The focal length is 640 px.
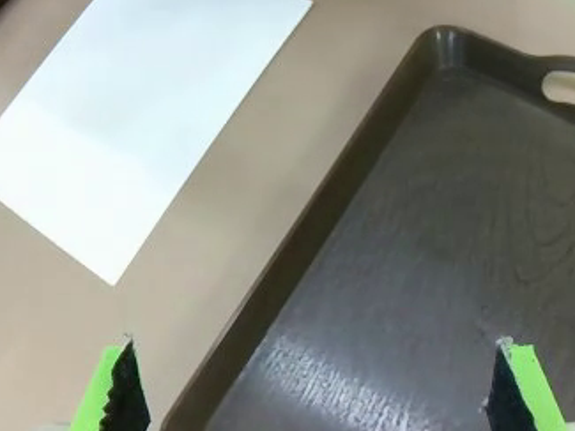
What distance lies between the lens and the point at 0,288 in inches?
19.82

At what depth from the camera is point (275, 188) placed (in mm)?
484

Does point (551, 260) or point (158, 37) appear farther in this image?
point (158, 37)

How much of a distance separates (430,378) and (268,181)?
0.191 metres

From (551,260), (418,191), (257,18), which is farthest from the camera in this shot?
(257,18)

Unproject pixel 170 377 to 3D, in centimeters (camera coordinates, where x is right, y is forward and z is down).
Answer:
(-8.5, 44.9, 11.8)

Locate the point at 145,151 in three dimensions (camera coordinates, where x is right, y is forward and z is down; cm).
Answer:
(-11.8, 51.9, -5.3)

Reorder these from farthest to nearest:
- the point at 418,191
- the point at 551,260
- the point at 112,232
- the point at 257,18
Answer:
1. the point at 257,18
2. the point at 112,232
3. the point at 418,191
4. the point at 551,260

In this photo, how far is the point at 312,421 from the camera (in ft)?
1.357

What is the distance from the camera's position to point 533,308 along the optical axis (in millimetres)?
408

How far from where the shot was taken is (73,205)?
516 mm

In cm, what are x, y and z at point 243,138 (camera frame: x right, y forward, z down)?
(-3.5, 50.4, -6.1)

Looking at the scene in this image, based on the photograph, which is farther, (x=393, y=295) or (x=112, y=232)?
(x=112, y=232)

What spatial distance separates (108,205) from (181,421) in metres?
0.188

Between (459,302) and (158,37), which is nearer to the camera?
(459,302)

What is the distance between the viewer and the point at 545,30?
1.589 feet

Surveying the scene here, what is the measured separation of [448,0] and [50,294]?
413 mm

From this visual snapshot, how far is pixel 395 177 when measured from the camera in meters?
0.461

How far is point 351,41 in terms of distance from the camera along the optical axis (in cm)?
51.7

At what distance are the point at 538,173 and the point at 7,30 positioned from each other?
20.94 inches

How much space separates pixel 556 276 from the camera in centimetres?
41.2

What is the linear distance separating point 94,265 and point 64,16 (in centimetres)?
27.1

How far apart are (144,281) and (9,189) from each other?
0.166 m
